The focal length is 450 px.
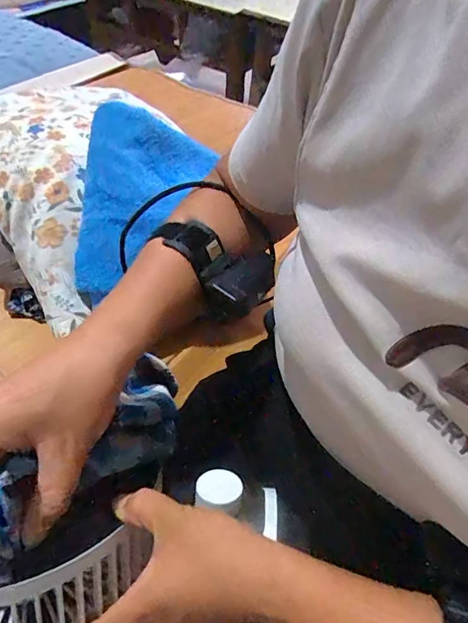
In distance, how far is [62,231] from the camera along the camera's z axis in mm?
553

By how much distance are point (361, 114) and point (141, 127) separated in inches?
15.27

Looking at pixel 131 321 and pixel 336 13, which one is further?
pixel 131 321

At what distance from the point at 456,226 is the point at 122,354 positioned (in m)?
0.204

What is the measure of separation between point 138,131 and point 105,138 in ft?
0.132

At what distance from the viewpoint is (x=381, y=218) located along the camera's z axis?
221mm

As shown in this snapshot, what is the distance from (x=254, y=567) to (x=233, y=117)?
38.11 inches

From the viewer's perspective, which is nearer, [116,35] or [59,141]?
[59,141]

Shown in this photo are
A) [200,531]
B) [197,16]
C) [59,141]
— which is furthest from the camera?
[197,16]

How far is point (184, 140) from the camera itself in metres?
0.597

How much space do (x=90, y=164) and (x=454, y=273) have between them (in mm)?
453

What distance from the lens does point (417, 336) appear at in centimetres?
22.3

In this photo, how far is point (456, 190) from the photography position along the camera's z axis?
185mm

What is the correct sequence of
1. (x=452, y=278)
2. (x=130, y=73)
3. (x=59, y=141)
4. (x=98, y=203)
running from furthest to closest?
(x=130, y=73), (x=59, y=141), (x=98, y=203), (x=452, y=278)

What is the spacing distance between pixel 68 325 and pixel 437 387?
0.422m

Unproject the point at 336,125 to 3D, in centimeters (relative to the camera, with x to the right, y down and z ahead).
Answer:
(5.4, -9.8, 23.5)

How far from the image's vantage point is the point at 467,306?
0.191m

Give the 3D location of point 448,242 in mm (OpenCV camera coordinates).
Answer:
(93, -30, 194)

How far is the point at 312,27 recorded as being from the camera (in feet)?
0.769

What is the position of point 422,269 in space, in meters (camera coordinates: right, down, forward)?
(0.088, -0.020, 0.208)

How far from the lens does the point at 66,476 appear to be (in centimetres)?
26.1

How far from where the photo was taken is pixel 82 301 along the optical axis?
21.40 inches

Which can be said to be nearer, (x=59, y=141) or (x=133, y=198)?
(x=133, y=198)
